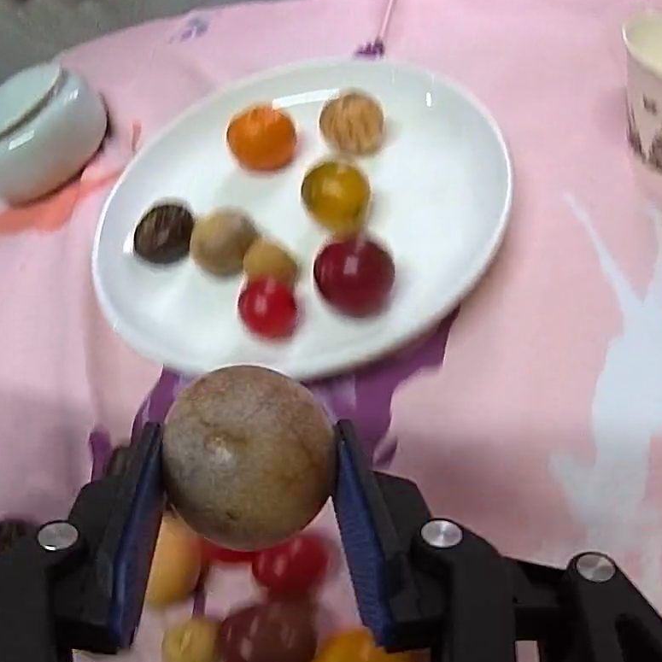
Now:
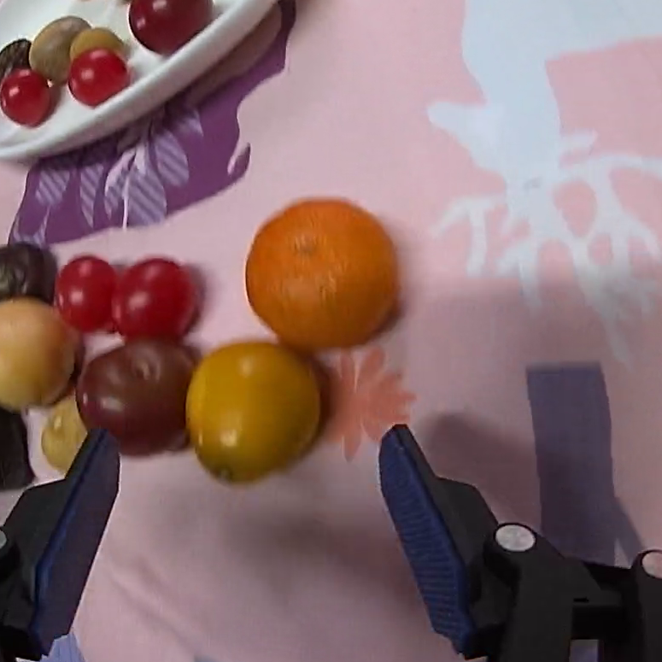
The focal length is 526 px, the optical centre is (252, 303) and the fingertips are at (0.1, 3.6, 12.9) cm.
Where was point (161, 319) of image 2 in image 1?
[298, 583]
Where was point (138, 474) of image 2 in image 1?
out of view
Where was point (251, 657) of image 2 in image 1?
out of view
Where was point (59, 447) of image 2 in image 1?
[182, 658]
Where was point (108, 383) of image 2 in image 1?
[248, 633]
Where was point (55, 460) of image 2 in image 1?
out of view
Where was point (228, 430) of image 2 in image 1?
out of view
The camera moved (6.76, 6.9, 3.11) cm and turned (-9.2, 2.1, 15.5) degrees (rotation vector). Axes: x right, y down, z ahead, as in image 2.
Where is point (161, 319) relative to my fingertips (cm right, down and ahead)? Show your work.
In image 1: (298, 583)
Lens distortion: too large to triangulate
Depth by eye ~ 17.6 cm
Right of the camera = (x - centre x) * depth / focal length = (161 - 252) * 17.6 / 526 = -3.0 cm
Down from the camera = (y - centre y) * depth / focal length = (319 - 303) * 17.6 / 526 = 0.5 cm
Offset = (right, down, depth) - fingertips = (-3.0, 0.5, 17.6) - (0.1, 3.6, 12.9) = (-3.1, -3.1, 4.7) cm
Between the fingers? no
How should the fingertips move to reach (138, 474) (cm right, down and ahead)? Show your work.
In image 1: out of view, so can't triangulate
Depth by eye ~ 17.8 cm
Right of the camera ~ -4.1 cm
Down from the camera ~ 6.1 cm
Offset = (right, down, depth) - fingertips = (-4.1, 6.1, 17.8) - (0.1, 3.6, 12.9) = (-4.2, 2.5, 4.9) cm
Between the fingers? no
